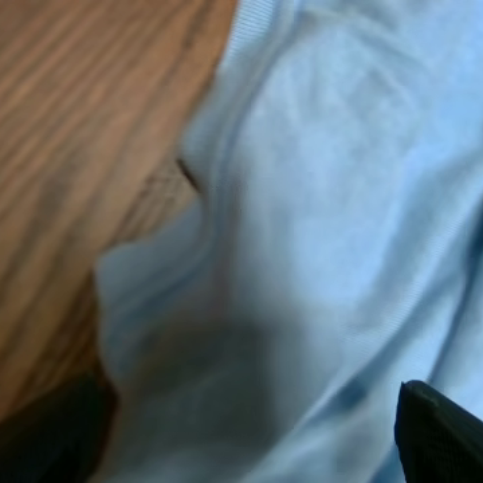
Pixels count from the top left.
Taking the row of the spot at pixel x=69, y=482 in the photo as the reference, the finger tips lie above it.
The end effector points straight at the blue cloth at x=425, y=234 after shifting 6.1 centimetres to the right and 0.8 centimetres up.
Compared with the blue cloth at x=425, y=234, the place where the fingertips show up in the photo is lower.
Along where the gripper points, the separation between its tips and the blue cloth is 6.7 centimetres.
